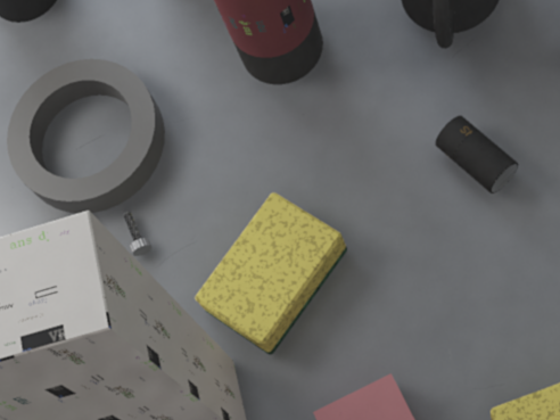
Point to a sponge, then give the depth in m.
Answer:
(272, 272), 0.733 m

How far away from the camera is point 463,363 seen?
71.8 cm

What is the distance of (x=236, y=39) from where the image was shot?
77.2 cm

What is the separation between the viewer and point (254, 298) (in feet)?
2.393

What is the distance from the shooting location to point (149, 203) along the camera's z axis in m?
0.801

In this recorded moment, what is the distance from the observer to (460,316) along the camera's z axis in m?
0.730

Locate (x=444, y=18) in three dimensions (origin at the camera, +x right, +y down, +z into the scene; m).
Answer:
(0.102, -0.119, 0.721)

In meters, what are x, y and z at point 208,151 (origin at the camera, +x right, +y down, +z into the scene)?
(-0.050, -0.041, 0.807)

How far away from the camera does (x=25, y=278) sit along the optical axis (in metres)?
0.489

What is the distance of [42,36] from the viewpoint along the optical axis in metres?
0.869

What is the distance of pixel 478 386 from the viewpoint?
71.1 centimetres

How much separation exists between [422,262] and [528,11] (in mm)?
194
